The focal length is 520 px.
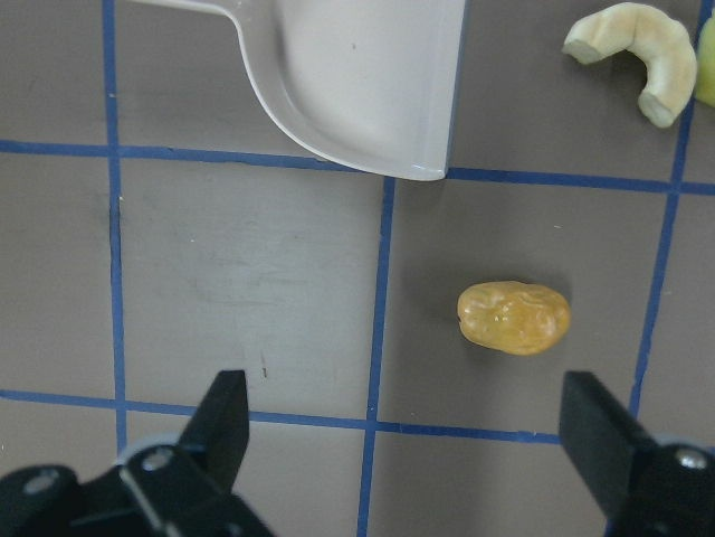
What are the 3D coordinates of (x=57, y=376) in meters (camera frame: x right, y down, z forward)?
(-0.275, 0.099, 0.465)

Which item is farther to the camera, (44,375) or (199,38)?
(44,375)

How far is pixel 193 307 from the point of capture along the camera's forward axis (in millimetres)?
458

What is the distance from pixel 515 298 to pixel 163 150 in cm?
32.1

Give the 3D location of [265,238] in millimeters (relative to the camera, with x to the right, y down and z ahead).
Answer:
(-85, -24, 452)

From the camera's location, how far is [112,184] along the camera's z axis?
1.465 feet

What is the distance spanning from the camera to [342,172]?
0.445 meters

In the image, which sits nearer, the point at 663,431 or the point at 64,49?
the point at 64,49

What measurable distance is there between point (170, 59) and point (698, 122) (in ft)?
1.485

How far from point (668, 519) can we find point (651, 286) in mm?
419

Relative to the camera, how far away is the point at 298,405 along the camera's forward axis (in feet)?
1.539

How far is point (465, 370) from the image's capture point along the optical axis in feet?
1.521

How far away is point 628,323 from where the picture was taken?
0.458 metres

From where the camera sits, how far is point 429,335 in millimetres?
460

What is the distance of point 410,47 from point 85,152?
29.0cm

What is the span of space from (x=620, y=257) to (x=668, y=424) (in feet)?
0.527

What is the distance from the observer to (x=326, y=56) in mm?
430

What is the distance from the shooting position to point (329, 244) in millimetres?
454

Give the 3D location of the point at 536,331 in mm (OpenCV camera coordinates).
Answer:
(140, 52, 415)

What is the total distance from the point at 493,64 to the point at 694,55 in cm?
15.5
